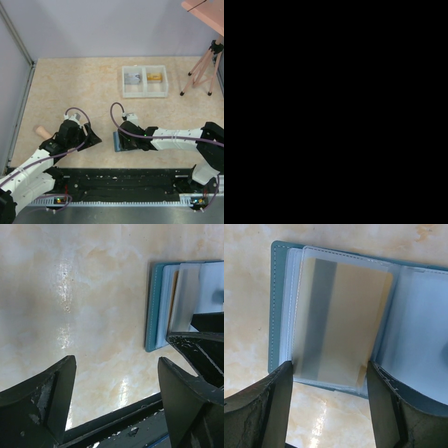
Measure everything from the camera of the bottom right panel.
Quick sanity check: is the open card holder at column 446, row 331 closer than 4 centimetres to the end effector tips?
Nope
